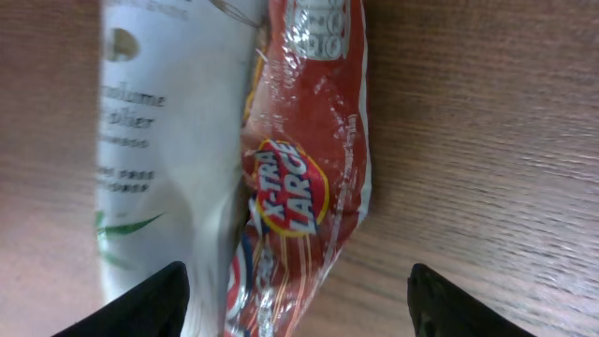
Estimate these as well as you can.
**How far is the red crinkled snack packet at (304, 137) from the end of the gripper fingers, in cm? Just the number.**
4.5

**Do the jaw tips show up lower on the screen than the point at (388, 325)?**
no

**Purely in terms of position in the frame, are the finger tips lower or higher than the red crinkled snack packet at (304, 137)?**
lower

